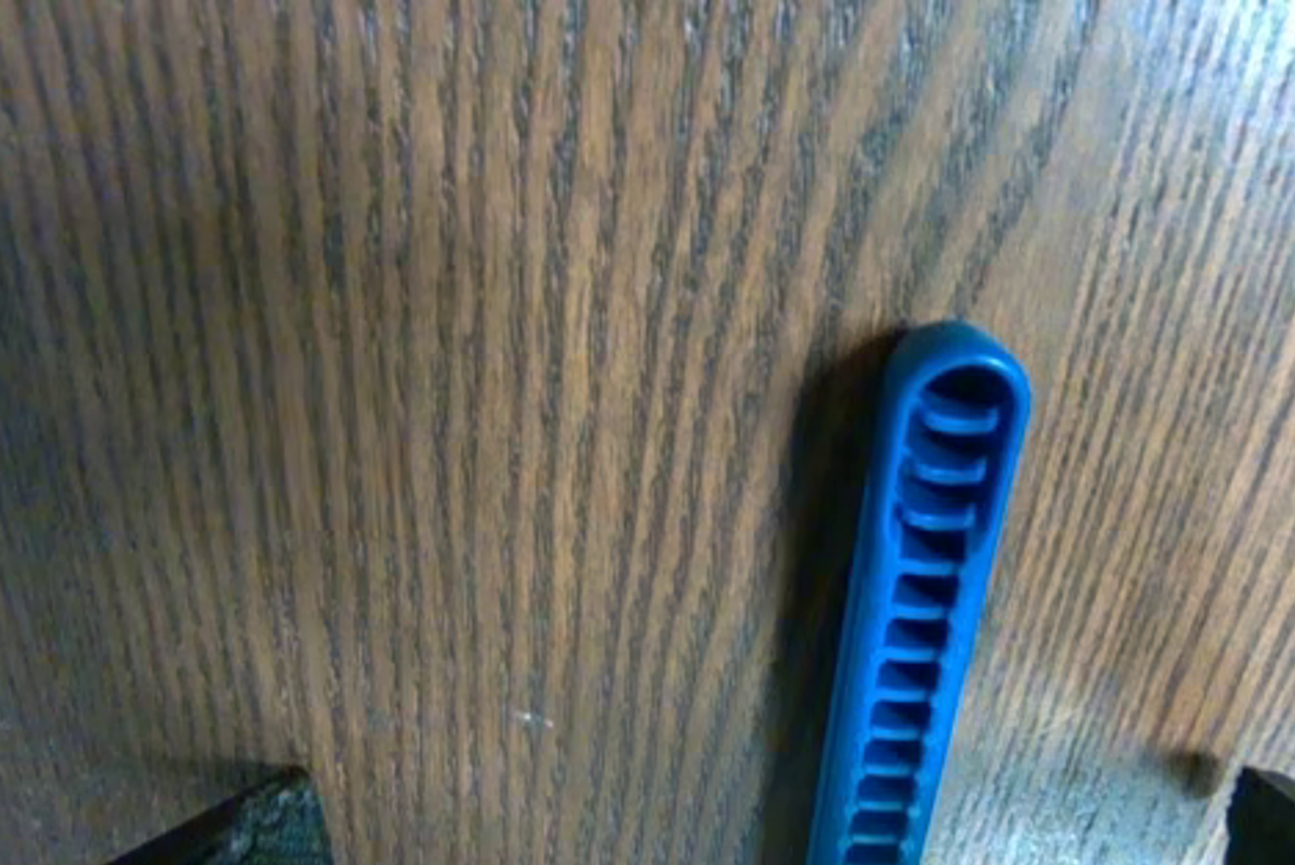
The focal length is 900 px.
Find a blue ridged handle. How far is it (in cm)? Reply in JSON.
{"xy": [951, 418], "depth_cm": 6.9}
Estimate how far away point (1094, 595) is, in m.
0.09
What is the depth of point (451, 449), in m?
0.08
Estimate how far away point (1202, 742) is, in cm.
9.7
